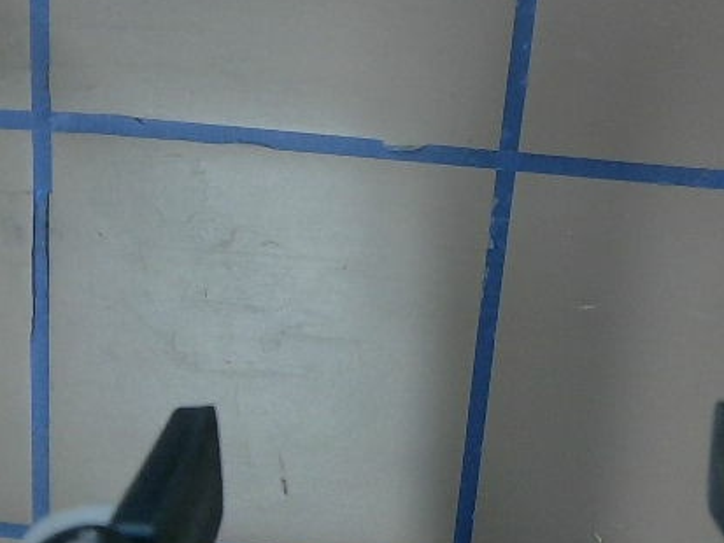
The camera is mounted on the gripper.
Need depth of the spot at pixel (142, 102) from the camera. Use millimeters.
Roughly 416 mm from the viewpoint.
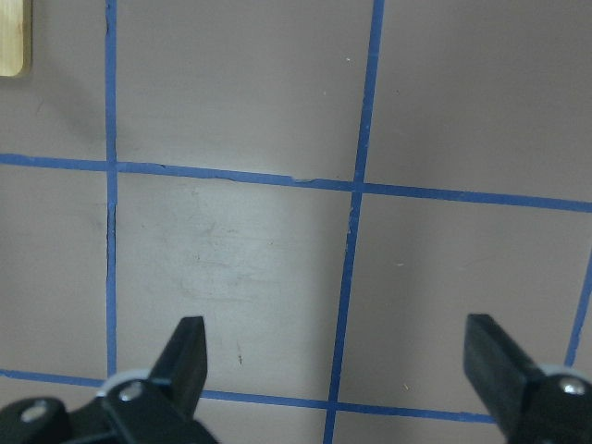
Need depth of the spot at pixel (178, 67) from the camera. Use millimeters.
Roughly 396 mm from the viewpoint.
